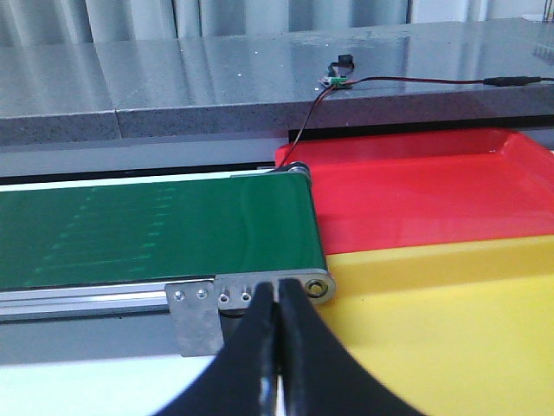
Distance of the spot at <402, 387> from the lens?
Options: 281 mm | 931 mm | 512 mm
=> 281 mm
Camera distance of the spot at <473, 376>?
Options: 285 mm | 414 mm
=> 285 mm
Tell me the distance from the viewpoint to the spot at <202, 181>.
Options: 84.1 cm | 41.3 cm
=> 41.3 cm
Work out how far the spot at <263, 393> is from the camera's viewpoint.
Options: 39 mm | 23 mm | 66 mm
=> 66 mm
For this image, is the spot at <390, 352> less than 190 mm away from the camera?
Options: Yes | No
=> No
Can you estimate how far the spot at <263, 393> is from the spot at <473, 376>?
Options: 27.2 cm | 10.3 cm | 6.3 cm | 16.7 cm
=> 27.2 cm
